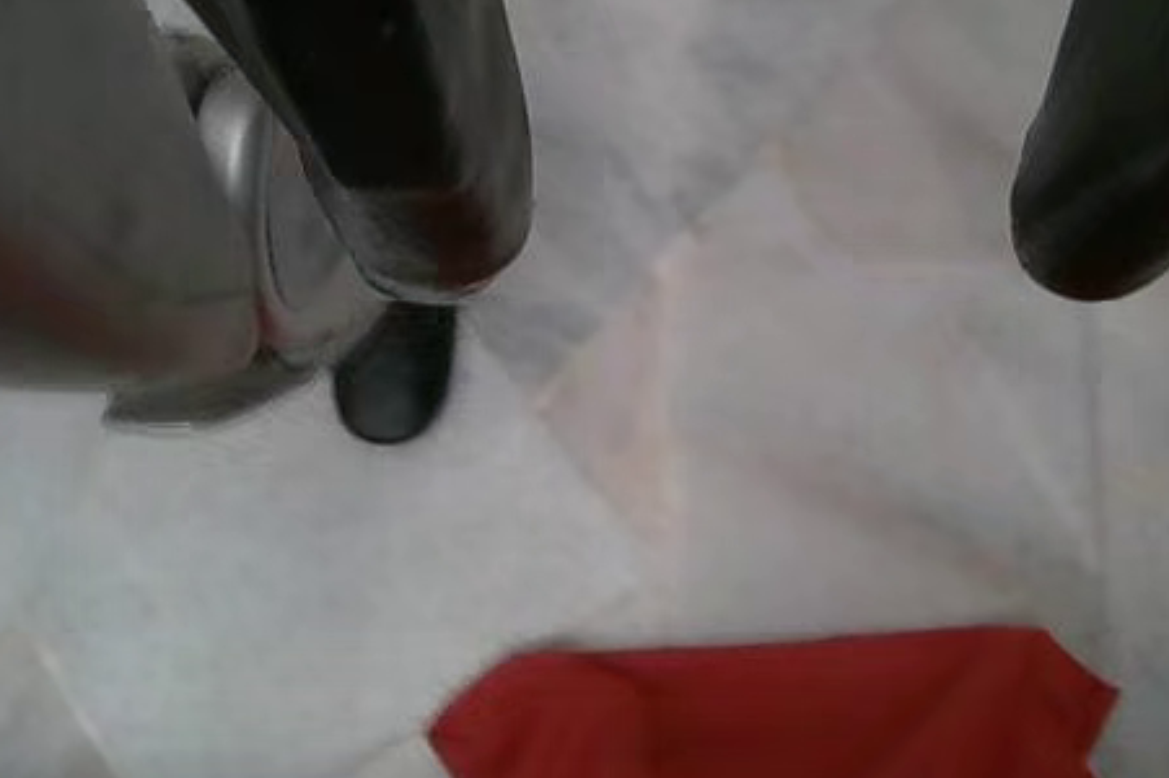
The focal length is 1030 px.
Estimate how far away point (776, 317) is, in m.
0.626
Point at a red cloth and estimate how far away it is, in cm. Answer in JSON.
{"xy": [879, 758], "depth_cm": 50.6}
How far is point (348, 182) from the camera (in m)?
0.071
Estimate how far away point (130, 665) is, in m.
0.570
